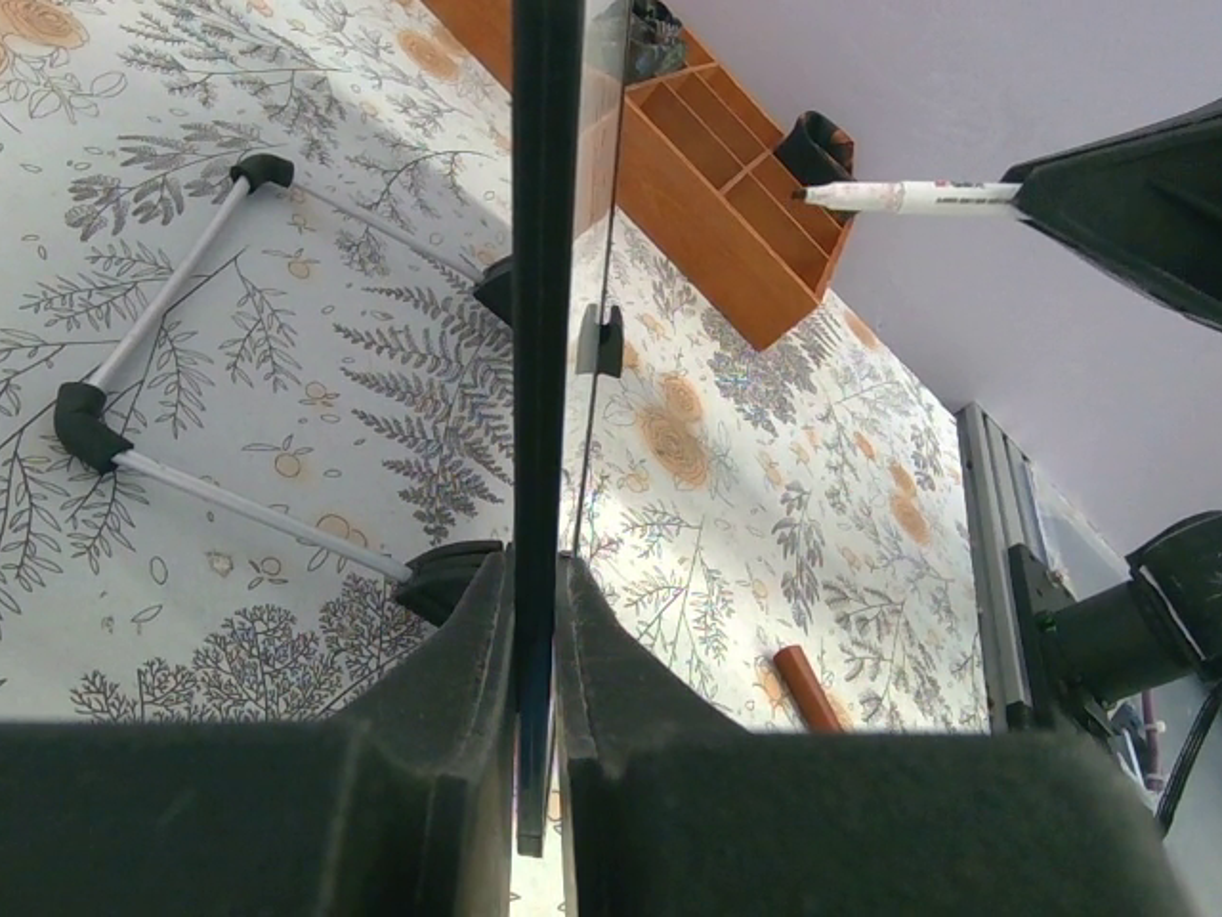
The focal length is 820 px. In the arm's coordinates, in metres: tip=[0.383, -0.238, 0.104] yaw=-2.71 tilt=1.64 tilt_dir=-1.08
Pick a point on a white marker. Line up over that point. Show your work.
White marker: at (955, 199)
Going straight down, the gripper lands at: (324, 761)
Error right in the image ~ 0.103 m
Error up in the image ~ 0.144 m
Image right, in the arm's axes = (cos(yaw), sin(yaw)) = (cos(-2.71), sin(-2.71)) = (-0.908, -0.418)
Image up, in the arm's axes = (-sin(yaw), cos(yaw)) = (0.418, -0.908)
Move = error right * image right + error up * image up = 0.103 * (-0.908, -0.418) + 0.144 * (0.418, -0.908) = (-0.033, -0.174) m
Target = tip + move = (0.383, -0.238) + (-0.033, -0.174) = (0.350, -0.412) m
Length of the move = sqrt((-0.033)**2 + (-0.174)**2) = 0.177 m
Already lined up (within 0.02 m)? 0.177 >= 0.02, so no
